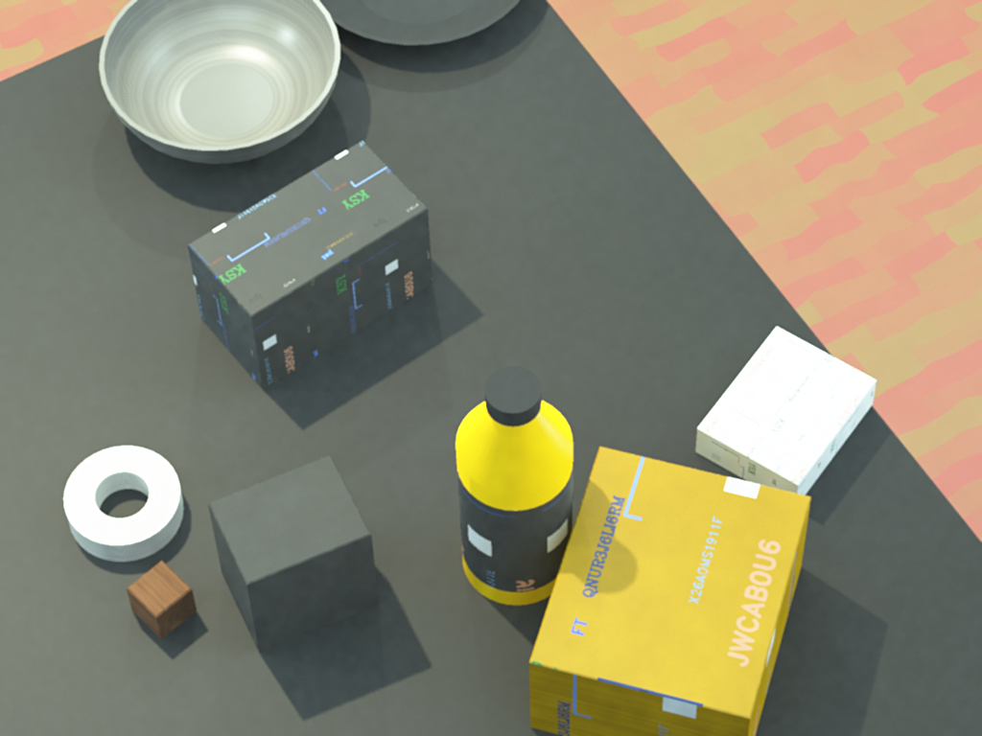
Input: need width of the roll of tape
Output: 0.07 meters.
Input: need width of the bottle
Output: 0.06 meters.
Input: need width of the cube at (161, 599)
Output: 0.03 meters.
